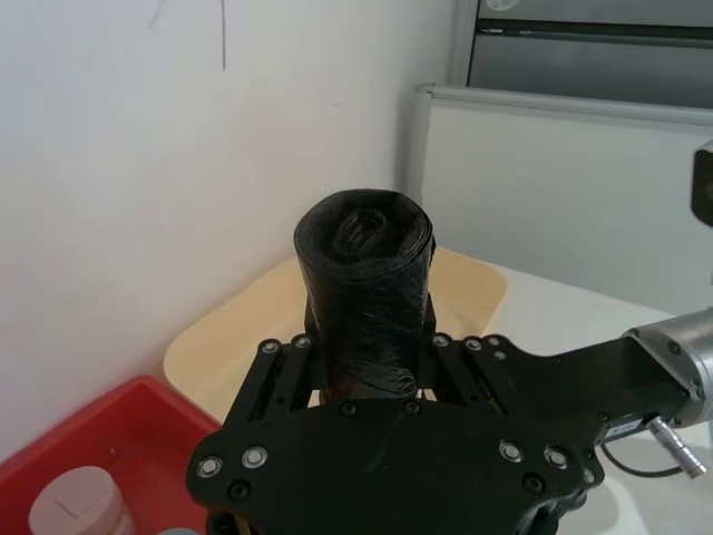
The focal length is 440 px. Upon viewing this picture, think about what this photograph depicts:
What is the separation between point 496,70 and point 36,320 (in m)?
0.99

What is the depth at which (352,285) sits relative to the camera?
133 mm

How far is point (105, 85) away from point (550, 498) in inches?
14.33

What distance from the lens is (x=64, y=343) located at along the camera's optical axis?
351mm

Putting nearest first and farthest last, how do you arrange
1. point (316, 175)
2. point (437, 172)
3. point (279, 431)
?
point (279, 431)
point (316, 175)
point (437, 172)

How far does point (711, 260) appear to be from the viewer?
0.73 metres

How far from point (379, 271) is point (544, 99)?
2.363ft

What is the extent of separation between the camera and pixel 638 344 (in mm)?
235

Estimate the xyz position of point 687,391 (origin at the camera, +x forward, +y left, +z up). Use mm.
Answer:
(214, -164, -60)

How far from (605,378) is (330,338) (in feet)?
0.49

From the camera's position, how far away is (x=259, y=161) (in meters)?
0.50

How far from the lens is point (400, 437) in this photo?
0.356 feet

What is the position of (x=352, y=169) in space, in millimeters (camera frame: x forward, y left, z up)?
(710, 5, 160)

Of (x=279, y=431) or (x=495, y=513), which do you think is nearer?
(x=495, y=513)

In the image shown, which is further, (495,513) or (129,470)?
(129,470)

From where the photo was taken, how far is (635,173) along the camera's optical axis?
0.72 m

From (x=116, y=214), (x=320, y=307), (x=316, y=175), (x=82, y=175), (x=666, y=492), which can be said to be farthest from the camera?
(x=316, y=175)

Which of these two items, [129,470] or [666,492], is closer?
[129,470]

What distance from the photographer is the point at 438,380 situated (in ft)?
0.51

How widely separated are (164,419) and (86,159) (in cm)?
23.3

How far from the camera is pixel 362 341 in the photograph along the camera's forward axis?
14.8 cm

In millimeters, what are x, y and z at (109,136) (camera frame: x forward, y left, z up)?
(332, 188, 101)

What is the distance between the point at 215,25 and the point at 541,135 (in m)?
0.58
